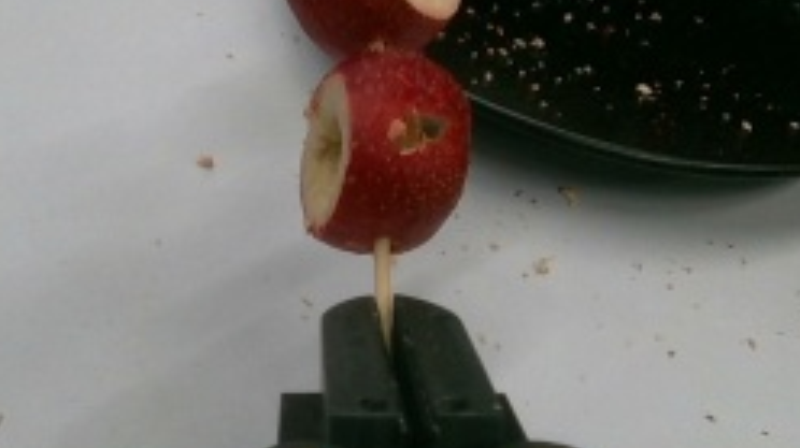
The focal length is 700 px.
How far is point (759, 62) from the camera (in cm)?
21.9
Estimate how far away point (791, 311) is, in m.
0.173
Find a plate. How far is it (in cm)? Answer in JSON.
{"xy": [733, 49], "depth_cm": 22.3}
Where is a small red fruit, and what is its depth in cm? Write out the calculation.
Pixel: (385, 146)
Endpoints: (385, 53), (385, 236)
Apparent size = 236 - 53 = 183 px
Real size: about 2.3 cm
Depth = focal length * real size / apparent size = 700 * 2.3 / 183 = 8.8 cm
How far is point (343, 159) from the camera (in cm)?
8.7
